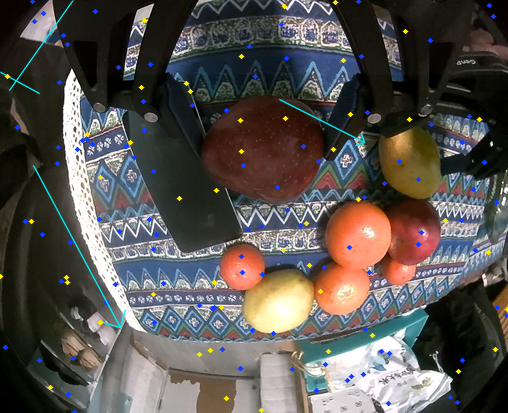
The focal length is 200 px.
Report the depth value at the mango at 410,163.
Around 126mm.
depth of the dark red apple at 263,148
Around 85mm.
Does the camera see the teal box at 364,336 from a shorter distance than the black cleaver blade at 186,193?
No.
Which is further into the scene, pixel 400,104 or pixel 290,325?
Pixel 290,325.
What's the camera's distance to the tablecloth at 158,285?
Around 215mm.
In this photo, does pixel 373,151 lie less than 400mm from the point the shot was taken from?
Yes.
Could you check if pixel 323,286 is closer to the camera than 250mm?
Yes.
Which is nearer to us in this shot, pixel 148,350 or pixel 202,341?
Pixel 202,341.
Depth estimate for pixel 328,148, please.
Around 99mm.
